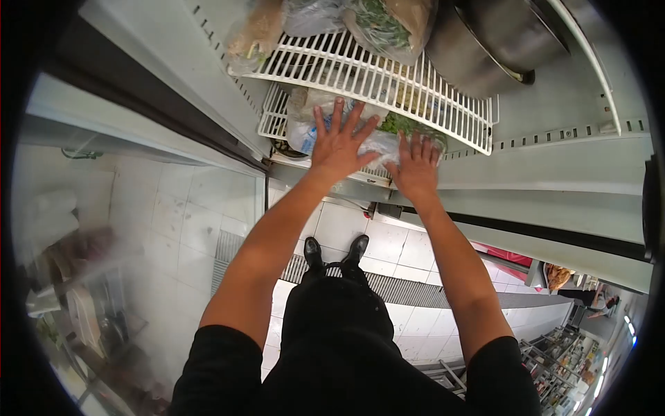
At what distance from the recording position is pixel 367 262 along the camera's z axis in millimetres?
1358

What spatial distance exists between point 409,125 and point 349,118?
149 mm

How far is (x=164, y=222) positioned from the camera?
117.2 cm

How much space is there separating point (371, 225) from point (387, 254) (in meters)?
0.231

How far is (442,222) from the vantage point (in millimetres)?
360

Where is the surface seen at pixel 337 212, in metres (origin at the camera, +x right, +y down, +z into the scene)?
(0.010, 0.026, 1.326)

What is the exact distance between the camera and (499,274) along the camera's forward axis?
166.9 cm

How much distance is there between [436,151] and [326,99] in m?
0.279

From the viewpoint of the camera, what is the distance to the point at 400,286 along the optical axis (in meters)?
1.465

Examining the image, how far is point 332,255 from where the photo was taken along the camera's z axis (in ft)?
4.326

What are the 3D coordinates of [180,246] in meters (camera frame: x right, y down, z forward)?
(-1.122, 0.271, 1.210)

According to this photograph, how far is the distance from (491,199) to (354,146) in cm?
32.4

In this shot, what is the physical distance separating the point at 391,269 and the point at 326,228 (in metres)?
0.555

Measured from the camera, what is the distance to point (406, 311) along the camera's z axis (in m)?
1.482

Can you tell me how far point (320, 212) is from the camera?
1.317 metres

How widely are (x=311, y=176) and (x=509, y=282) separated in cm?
257.6

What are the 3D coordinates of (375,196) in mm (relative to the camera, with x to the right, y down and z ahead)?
(168, -49, 887)

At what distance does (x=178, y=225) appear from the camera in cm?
119.5
